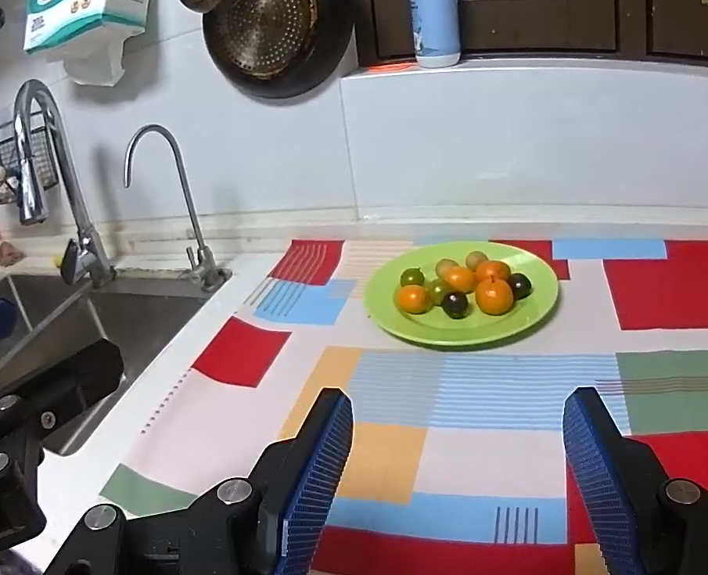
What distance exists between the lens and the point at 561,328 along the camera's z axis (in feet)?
1.511

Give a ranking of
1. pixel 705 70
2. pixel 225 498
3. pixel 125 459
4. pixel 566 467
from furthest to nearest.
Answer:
pixel 705 70
pixel 125 459
pixel 566 467
pixel 225 498

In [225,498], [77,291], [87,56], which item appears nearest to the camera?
[225,498]

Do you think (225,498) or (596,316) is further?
(596,316)

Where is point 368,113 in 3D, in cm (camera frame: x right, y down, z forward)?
(1.4, -22.9, 60.9)

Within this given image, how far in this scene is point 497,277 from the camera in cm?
51.0

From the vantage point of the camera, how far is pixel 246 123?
0.673 meters

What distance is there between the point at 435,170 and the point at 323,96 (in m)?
0.184

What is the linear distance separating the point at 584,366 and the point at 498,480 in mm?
154

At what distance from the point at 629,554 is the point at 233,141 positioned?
72.5 centimetres

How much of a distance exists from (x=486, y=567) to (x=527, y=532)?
3.9 cm

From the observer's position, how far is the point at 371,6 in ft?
1.947

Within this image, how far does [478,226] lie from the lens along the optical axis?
2.062 feet

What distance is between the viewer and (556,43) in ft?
1.773

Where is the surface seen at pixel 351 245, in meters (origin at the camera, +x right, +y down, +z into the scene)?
(-0.004, -0.060, 0.686)

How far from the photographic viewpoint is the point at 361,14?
60.2 centimetres

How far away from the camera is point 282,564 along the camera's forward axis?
0.227 ft

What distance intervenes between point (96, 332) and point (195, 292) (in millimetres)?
180

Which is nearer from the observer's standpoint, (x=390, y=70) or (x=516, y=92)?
(x=516, y=92)

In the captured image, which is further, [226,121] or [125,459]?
[226,121]

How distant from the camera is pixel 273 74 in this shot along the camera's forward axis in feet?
1.912

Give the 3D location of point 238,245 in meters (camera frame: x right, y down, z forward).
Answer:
(-0.190, -0.066, 0.768)

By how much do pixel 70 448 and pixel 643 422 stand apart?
545 millimetres
